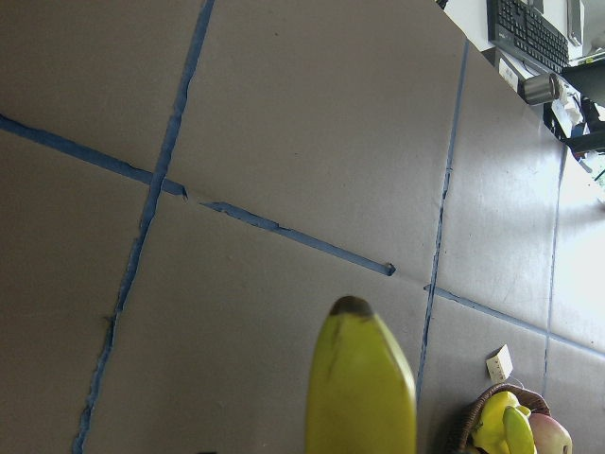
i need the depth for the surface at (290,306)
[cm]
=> 43.1 centimeters
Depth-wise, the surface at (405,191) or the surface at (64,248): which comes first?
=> the surface at (64,248)
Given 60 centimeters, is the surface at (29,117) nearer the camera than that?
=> yes
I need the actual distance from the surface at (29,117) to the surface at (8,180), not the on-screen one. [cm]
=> 4.5 centimeters
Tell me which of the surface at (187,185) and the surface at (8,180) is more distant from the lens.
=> the surface at (187,185)
